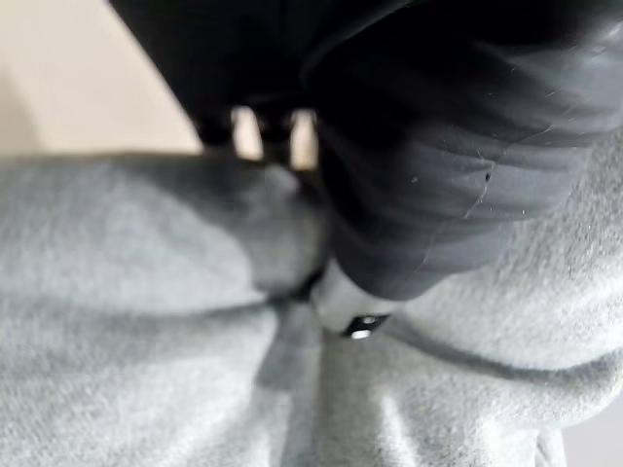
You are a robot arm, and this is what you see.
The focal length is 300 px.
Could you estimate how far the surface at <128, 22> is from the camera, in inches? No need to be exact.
3 inches

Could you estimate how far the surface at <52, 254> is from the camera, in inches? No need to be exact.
3 inches

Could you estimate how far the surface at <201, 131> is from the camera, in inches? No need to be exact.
4 inches

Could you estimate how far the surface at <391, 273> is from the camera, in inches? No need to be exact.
3 inches

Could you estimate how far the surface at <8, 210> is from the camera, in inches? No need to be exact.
3 inches

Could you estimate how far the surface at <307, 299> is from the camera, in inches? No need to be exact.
4 inches

